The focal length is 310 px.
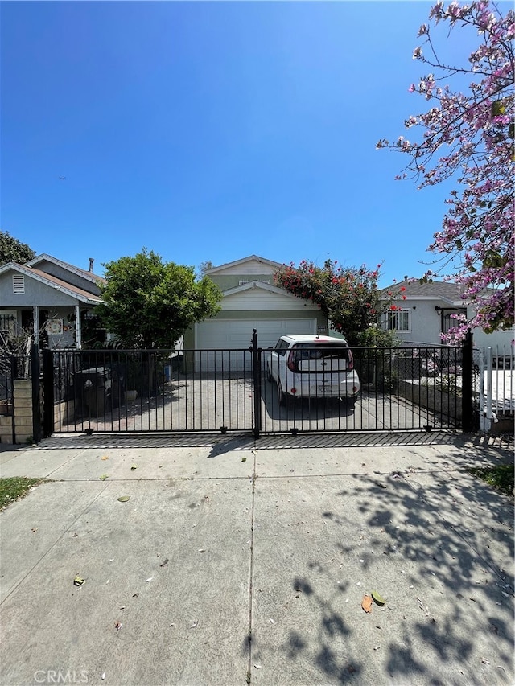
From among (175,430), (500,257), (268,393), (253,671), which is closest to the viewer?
(253,671)

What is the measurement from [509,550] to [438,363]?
492 centimetres

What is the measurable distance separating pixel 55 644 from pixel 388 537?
252 cm

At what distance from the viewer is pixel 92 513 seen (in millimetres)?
3193

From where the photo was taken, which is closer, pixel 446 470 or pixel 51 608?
pixel 51 608

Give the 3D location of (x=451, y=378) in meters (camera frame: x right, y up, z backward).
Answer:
(4.46, -0.81, -7.09)

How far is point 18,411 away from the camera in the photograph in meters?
5.20

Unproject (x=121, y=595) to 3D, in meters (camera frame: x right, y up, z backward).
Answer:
(-0.96, -1.78, -2.18)

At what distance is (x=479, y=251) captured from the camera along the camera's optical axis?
3980 mm

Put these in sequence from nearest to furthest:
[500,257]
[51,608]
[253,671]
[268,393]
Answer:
[253,671], [51,608], [500,257], [268,393]

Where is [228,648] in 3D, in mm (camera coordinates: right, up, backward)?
(-168, -1803, -1822)

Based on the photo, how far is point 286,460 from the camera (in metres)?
4.42

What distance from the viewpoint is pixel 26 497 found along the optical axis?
3.53 m

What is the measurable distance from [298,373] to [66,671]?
5447 mm

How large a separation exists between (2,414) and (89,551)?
3.97 metres

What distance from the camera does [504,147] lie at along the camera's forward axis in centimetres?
368

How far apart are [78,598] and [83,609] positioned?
126 millimetres

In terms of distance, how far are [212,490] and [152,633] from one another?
1.70 metres

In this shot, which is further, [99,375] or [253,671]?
[99,375]

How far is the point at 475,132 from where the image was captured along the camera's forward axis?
12.1 ft

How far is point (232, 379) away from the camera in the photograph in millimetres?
11547

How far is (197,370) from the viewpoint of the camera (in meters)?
13.2
